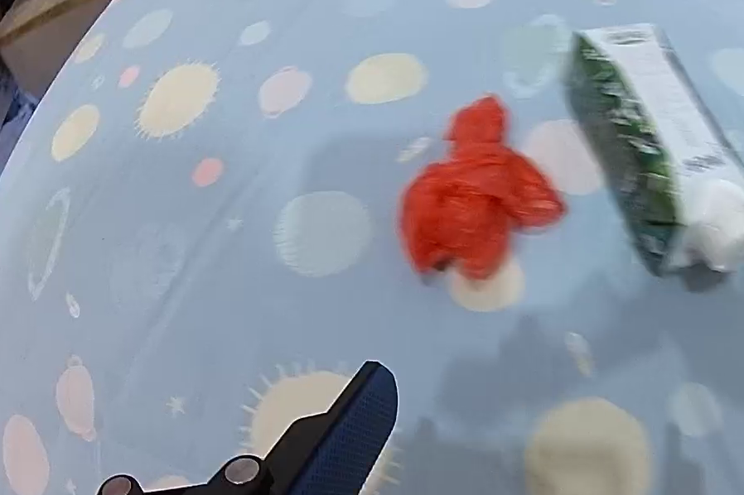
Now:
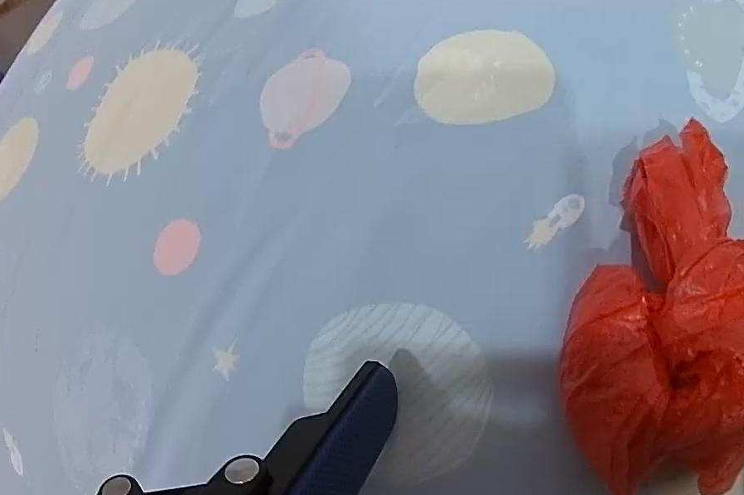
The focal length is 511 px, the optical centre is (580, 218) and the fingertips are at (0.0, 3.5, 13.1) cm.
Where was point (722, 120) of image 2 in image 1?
[522, 97]
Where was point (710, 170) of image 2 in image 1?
[490, 117]
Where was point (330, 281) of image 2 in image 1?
[295, 182]
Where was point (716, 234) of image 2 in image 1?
[484, 145]
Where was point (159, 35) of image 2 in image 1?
[189, 54]
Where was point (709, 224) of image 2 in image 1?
[482, 142]
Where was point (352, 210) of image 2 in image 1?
[309, 148]
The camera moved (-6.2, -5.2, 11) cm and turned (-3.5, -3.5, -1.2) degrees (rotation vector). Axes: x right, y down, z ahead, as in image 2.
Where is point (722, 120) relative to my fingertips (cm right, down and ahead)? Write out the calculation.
Same point in image 1: (522, 97)
Lens distortion: small
Corrected for the turn = (522, 97) rotated by (3.5, 3.5, 1.2) degrees = (556, 63)
Parallax in x = 556 - 722 = -166 px
Pixels from centre = 556 - 580 = -24 px
Depth = (focal length * move right - pixels from centre * move ahead) / parallax = (511 * (-6.2) - (-24) * 11) / (-166) = (-3168.2 - (-264)) / (-166) = -2904.2 / (-166) = 17.5 cm
Right of the camera ~ 5.1 cm
Down from the camera ~ -3.5 cm
Offset = (right, down, depth) - fingertips = (5.1, -3.5, 17.5) - (0.0, 3.5, 13.1) = (5.1, -7.0, 4.4) cm
Would closing now pinch that exact spot? no
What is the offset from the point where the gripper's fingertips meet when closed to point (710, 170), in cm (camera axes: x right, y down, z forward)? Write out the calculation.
Same point in image 1: (490, 117)
Lens distortion: small
Corrected for the turn = (490, 117) rotated by (3.5, 3.5, 1.2) degrees = (523, 84)
Parallax in x = 523 - 710 = -187 px
Pixels from centre = 523 - 580 = -57 px
Depth = (focal length * move right - pixels from centre * move ahead) / parallax = (511 * (-6.2) - (-57) * 11) / (-187) = (-3168.2 - (-627)) / (-187) = -2541.2 / (-187) = 13.6 cm
Right of the camera = (x - centre x) * depth / focal length = (710 - 580) * 13.6 / 511 = 3.5 cm
Down from the camera = (y - centre y) * depth / focal length = (170 - 218) * 13.6 / 511 = -1.3 cm
Offset = (right, down, depth) - fingertips = (3.5, -1.3, 13.6) - (0.0, 3.5, 13.1) = (3.5, -4.8, 0.5) cm
Would closing now pinch that exact spot? no
